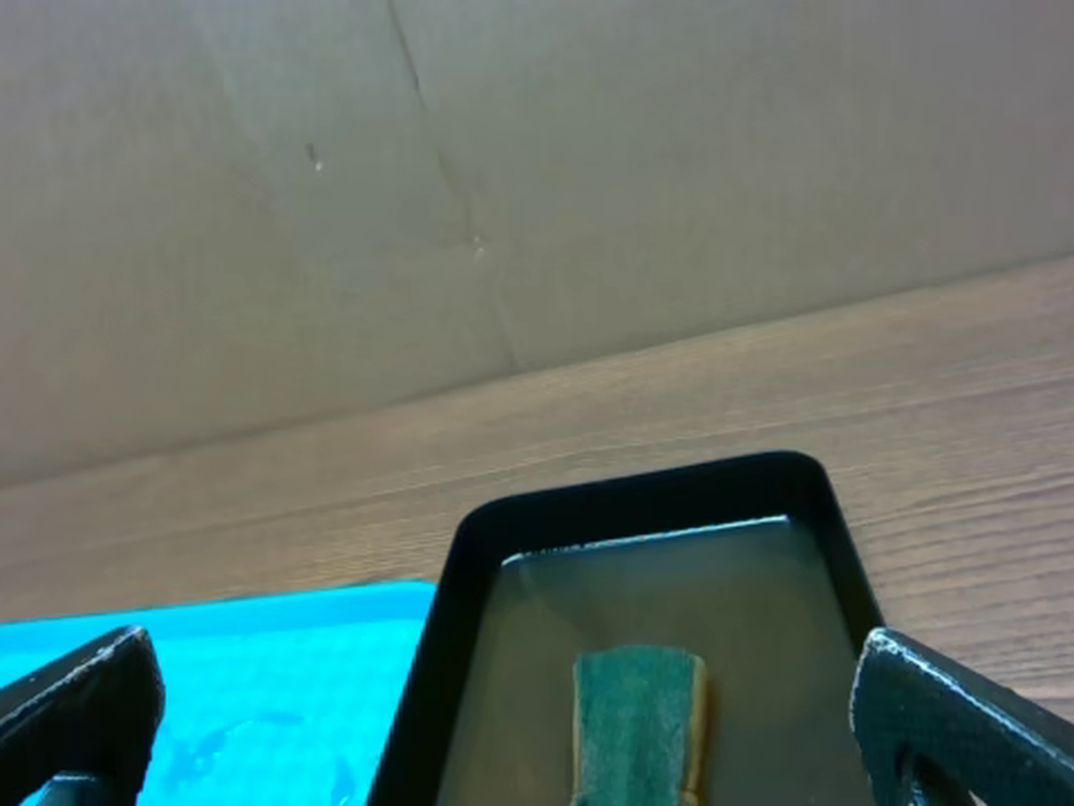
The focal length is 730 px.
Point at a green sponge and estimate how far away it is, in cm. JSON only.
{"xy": [641, 683], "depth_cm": 27.3}
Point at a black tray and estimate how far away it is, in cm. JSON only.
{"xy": [770, 484], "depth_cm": 36.3}
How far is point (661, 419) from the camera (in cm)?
50.5
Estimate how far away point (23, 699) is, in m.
0.07
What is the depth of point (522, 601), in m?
0.38
